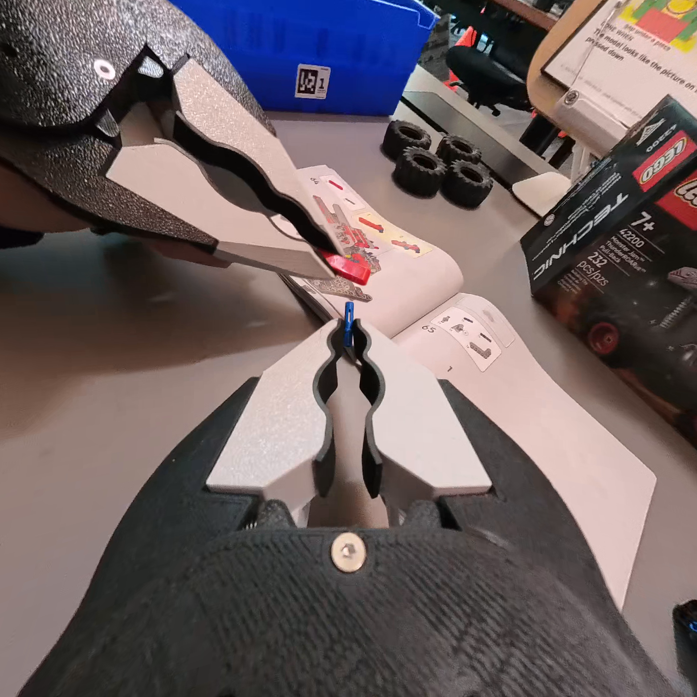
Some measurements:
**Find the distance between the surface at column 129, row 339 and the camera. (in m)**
Approximately 0.163 metres

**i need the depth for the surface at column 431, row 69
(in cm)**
Approximately 211.0 centimetres

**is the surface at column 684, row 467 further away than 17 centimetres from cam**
Yes

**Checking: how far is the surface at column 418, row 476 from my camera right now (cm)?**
Approximately 6.6 centimetres

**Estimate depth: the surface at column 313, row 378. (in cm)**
Approximately 9.4 centimetres

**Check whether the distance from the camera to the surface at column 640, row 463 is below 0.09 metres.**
No

